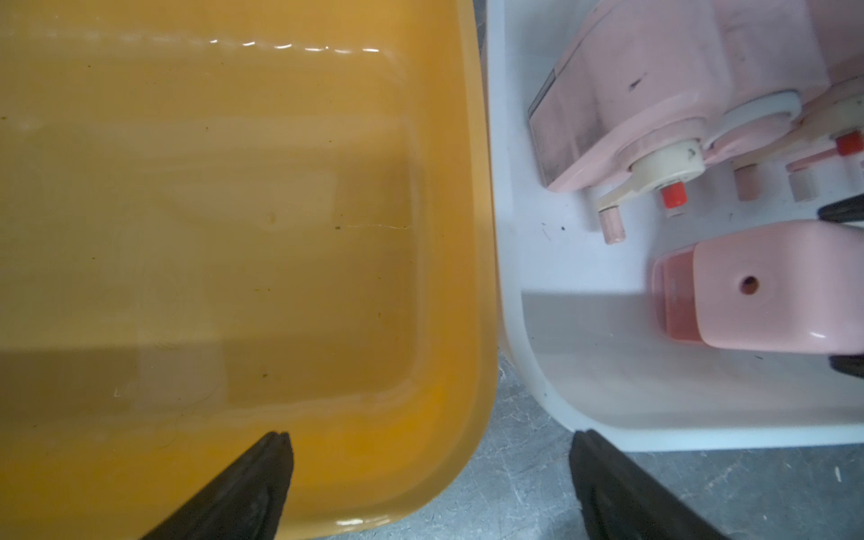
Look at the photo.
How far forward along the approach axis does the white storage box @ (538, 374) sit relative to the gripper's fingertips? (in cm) approximately 2.3 cm
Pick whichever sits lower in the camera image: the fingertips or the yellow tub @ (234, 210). the fingertips
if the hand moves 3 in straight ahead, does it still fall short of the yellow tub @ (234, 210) yes
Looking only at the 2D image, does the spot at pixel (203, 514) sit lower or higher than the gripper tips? lower
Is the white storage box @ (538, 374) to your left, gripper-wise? no
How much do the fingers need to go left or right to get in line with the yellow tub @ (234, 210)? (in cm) 11.4 cm to the left
